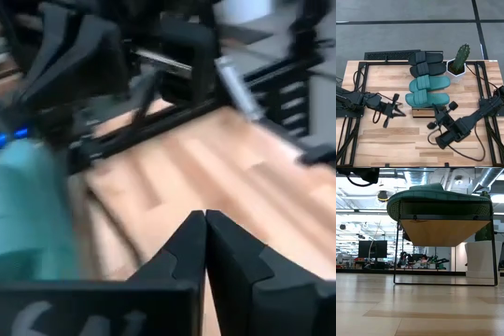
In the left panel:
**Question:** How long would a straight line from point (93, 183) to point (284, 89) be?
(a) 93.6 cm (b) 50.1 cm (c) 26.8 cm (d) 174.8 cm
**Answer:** (b) 50.1 cm

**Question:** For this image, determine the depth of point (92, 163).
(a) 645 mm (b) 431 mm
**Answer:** (a) 645 mm

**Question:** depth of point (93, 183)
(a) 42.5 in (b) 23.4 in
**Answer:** (b) 23.4 in

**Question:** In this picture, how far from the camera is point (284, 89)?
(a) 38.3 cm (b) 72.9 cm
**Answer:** (b) 72.9 cm

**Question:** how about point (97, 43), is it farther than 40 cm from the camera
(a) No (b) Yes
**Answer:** (a) No

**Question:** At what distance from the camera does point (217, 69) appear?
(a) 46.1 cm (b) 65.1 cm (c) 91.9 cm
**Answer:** (b) 65.1 cm

